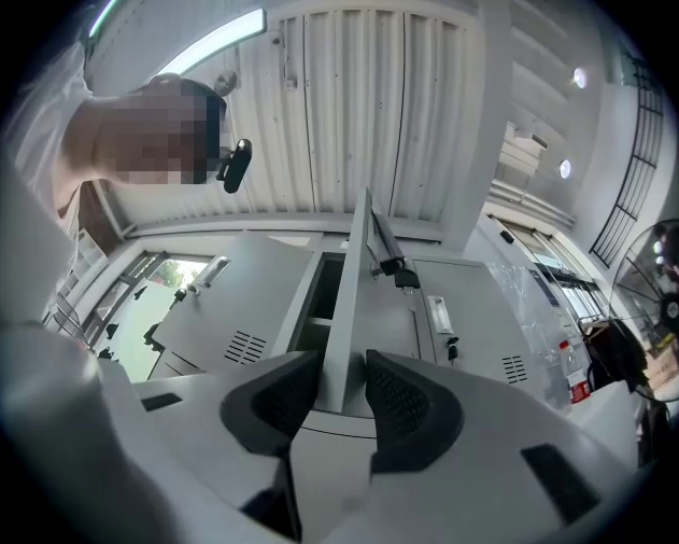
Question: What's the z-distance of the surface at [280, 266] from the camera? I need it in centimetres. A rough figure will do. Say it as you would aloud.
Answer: forty-six centimetres

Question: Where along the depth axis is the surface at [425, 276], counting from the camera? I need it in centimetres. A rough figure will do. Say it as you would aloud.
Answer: forty-five centimetres

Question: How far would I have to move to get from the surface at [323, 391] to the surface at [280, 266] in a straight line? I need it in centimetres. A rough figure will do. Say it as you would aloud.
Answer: forty-one centimetres

